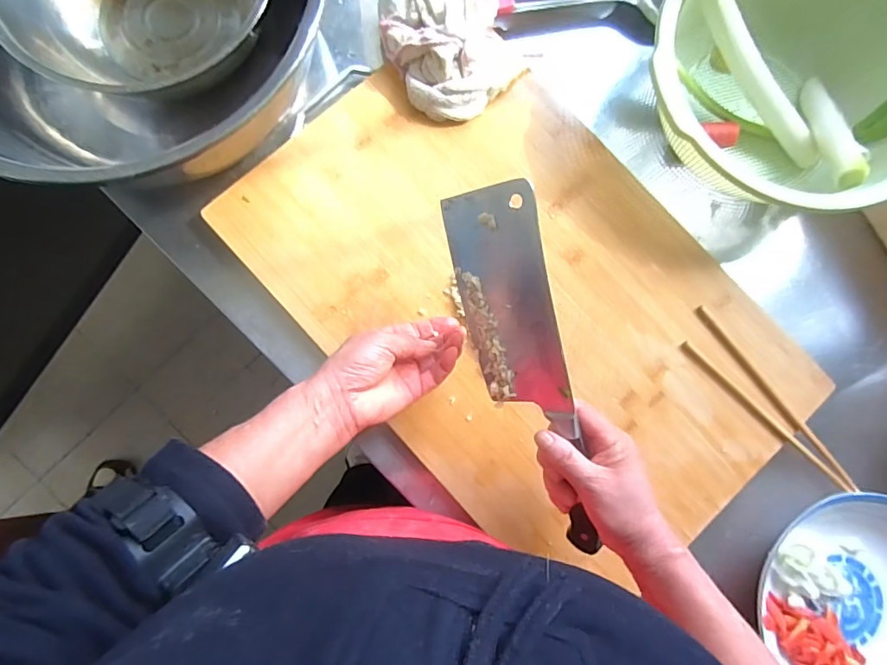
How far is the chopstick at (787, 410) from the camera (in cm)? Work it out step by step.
Endpoints: (698, 306), (854, 492)
Physical span: about 24.0 cm
Span in the image = sqrt((854 - 698)^2 + (492 - 306)^2) = 243 px
Focal length: about 500 px
Depth = focal length * physical span / span in the image = 500 * 24.0 / 243 = 49.4 cm
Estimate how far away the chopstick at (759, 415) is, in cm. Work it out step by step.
Endpoints: (682, 343), (848, 490)
Physical span: about 21.8 cm
Span in the image = sqrt((848 - 682)^2 + (490 - 343)^2) = 222 px
Depth = focal length * physical span / span in the image = 500 * 21.8 / 222 = 49.1 cm
